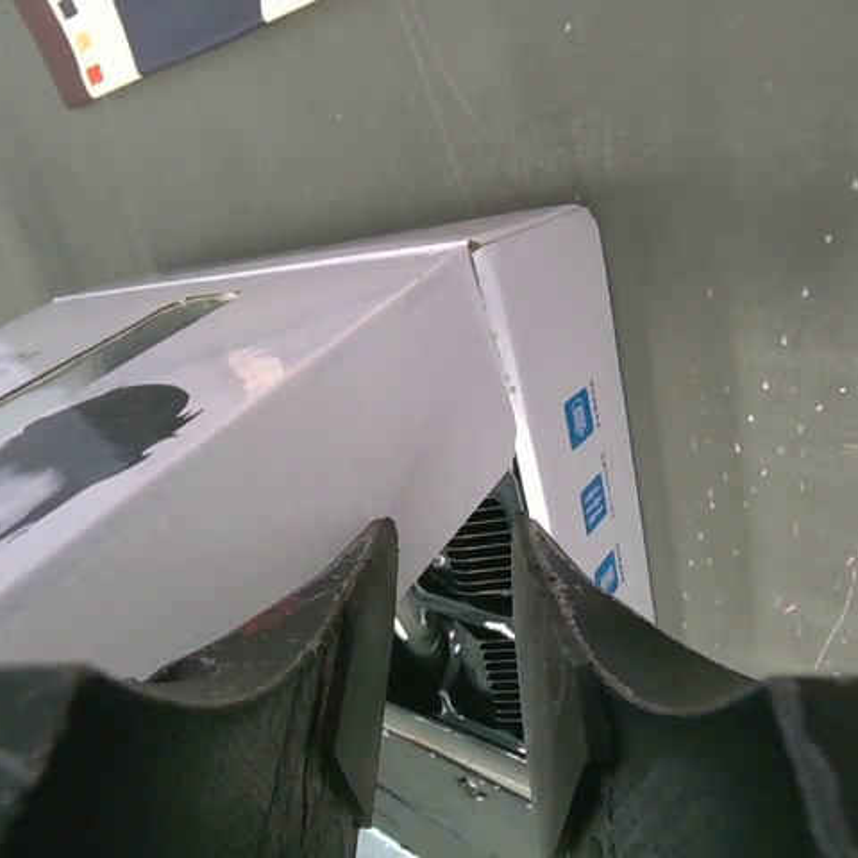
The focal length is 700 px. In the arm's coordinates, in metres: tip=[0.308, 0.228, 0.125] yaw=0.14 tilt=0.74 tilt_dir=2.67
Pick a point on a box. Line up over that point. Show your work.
Box: at (143, 460)
Going straight down, the gripper lands at: (662, 374)
Error right in the image ~ -0.036 m
Error up in the image ~ 0.023 m (as if seen from straight overhead; perspective puts the point's pixel below the landing spot)
Image right, in the arm's axes = (cos(yaw), sin(yaw)) = (cos(0.14), sin(0.14)) = (0.990, 0.140)
Image up, in the arm's axes = (-sin(yaw), cos(yaw)) = (-0.140, 0.990)
Move = error right * image right + error up * image up = -0.036 * (0.990, 0.140) + 0.023 * (-0.140, 0.990) = (-0.039, 0.018) m
Target = tip + move = (0.308, 0.228) + (-0.039, 0.018) = (0.269, 0.246) m
Distance to move = sqrt((-0.039)**2 + 0.018**2) = 0.043 m
Lined up before moving (within 0.02 m)? 0.043 >= 0.02, so no
